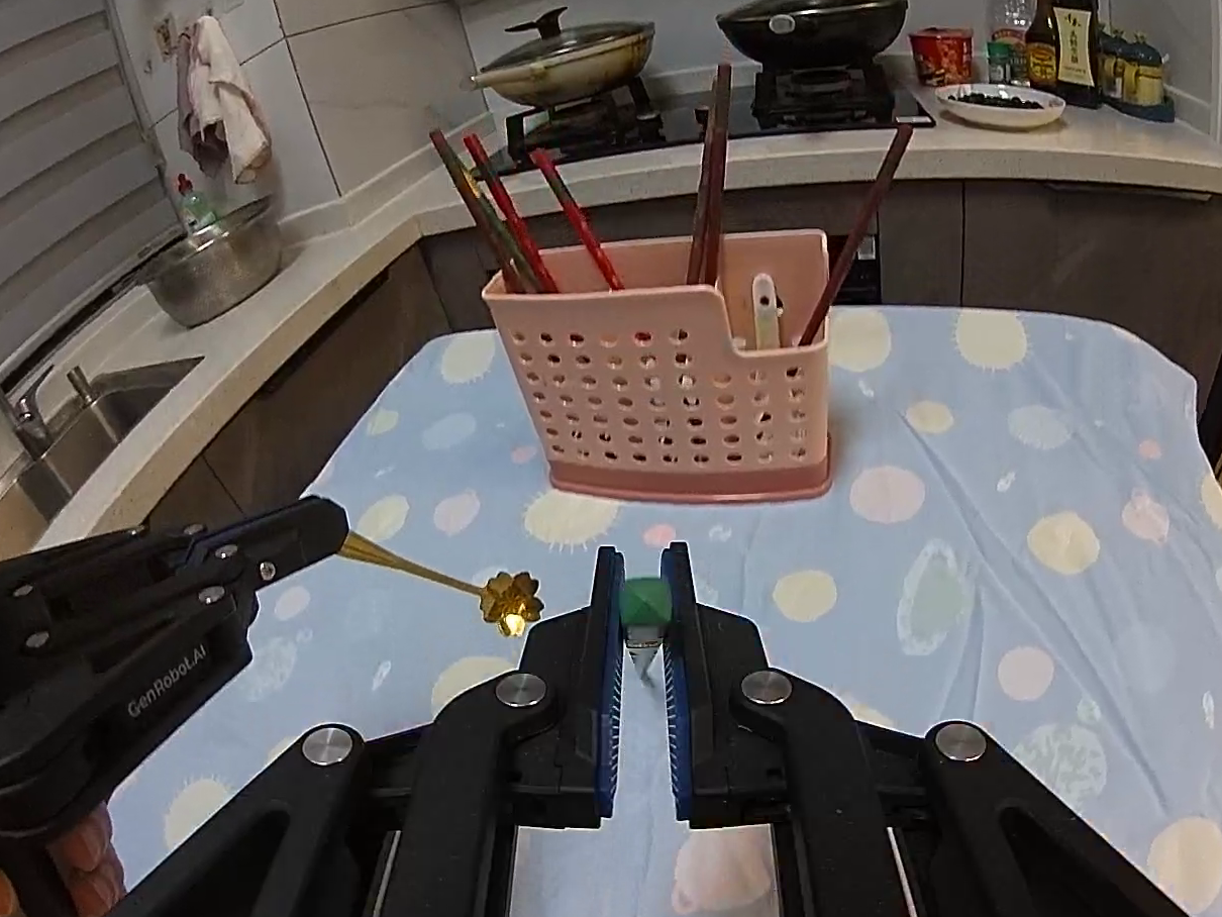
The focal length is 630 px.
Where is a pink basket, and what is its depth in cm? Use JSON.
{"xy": [643, 402], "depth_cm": 34.7}
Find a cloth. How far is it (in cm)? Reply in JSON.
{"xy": [223, 128], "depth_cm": 80.4}
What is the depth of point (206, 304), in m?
0.76
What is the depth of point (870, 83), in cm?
86.2
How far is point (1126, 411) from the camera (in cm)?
35.2
